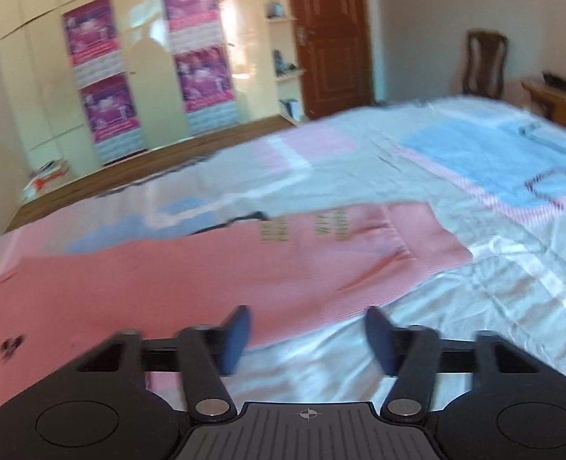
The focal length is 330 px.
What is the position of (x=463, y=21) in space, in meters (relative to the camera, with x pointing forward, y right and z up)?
(1.822, 1.334, 1.612)

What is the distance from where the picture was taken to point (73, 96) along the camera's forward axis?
198.5 cm

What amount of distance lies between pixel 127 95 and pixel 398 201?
2452 millimetres

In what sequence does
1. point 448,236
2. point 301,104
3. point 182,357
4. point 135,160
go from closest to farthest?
point 182,357, point 448,236, point 135,160, point 301,104

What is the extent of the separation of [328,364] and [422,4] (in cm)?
304.7

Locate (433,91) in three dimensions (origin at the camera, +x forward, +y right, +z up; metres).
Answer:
(2.536, 1.335, 1.270)

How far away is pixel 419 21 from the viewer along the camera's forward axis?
2.291 m

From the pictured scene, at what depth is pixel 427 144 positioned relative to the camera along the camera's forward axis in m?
0.457

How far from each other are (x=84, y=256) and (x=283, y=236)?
265 millimetres

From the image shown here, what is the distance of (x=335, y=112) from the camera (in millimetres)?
3267

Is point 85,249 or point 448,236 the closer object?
point 448,236

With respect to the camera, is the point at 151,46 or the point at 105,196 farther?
the point at 151,46

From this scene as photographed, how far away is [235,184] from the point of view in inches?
17.43

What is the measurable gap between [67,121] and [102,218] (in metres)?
2.316

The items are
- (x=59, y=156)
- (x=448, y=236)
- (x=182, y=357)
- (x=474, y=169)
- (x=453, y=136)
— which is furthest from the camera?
(x=59, y=156)

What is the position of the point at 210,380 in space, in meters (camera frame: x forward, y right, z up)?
(0.067, -0.017, -0.034)

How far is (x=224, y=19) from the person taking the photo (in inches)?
82.14

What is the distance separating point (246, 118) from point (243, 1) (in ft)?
3.237

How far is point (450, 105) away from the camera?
58.9 centimetres

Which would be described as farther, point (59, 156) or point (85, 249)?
point (59, 156)

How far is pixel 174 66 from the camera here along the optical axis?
216.5 cm

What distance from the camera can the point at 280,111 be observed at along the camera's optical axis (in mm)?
2646

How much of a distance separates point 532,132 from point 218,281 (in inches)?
22.84
